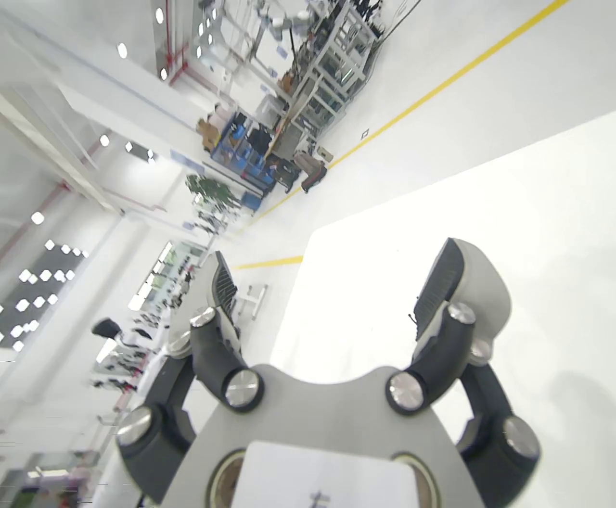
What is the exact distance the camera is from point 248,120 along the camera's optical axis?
451.0cm

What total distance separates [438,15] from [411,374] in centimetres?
370.5

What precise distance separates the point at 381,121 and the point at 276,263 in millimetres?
2287

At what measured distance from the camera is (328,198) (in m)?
2.710

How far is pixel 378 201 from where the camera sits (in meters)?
1.884

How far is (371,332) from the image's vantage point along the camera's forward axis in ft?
1.680

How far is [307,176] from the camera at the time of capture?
3645 millimetres

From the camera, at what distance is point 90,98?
12.285 feet

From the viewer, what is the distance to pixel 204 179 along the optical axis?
5.186m

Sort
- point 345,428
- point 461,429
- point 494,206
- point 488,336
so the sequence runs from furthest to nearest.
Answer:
point 494,206
point 461,429
point 488,336
point 345,428

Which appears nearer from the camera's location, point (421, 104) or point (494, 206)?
point (494, 206)

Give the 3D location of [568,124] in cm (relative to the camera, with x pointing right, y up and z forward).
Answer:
(113.3, 53.0, 100.2)

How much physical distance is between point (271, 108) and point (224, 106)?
1.559 meters

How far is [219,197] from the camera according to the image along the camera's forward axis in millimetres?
5463

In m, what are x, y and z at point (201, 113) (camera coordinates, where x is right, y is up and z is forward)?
(-2.744, 2.730, 4.689)

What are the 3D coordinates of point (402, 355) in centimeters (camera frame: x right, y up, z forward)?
(15.2, -23.8, 43.0)

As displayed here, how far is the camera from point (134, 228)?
20.371ft

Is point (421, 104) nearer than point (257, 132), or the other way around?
point (421, 104)

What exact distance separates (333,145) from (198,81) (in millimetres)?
5141

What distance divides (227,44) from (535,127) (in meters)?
4.537

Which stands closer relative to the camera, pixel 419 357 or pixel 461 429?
pixel 419 357

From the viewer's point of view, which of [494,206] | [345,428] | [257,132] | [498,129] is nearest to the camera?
[345,428]

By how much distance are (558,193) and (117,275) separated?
8.317 m
